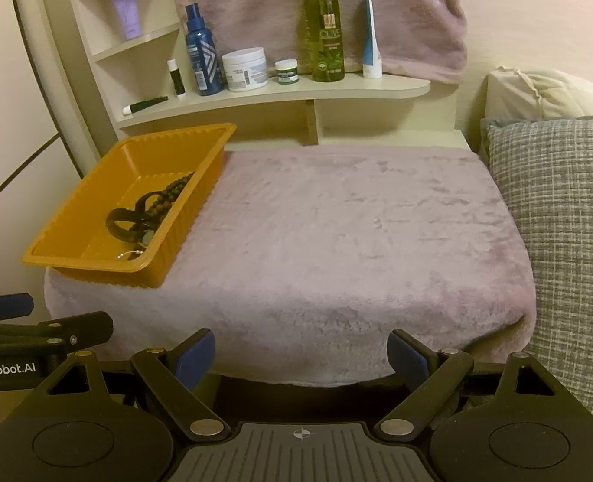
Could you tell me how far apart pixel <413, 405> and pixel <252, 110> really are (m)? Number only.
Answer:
0.541
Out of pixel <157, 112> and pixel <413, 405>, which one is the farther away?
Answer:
pixel <157, 112>
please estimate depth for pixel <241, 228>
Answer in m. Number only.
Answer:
0.361
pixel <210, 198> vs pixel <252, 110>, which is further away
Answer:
pixel <252, 110>
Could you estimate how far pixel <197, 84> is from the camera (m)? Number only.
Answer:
0.453
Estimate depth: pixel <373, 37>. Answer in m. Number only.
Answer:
0.369
